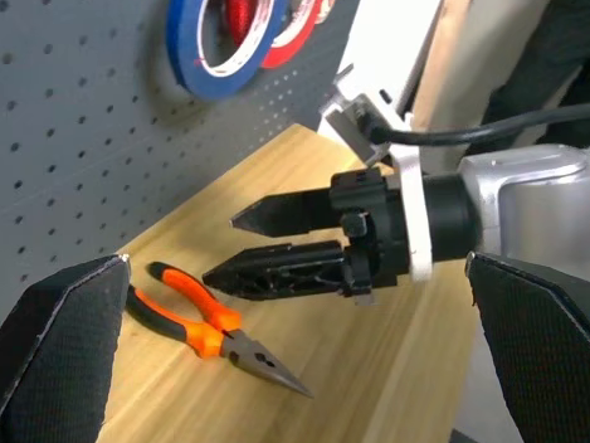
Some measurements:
closer to viewer the point at (x=473, y=234) vs the point at (x=307, y=405) ... the point at (x=473, y=234)
the point at (x=34, y=82) camera range ... 237mm
the point at (x=316, y=142) range from camera ... 591mm
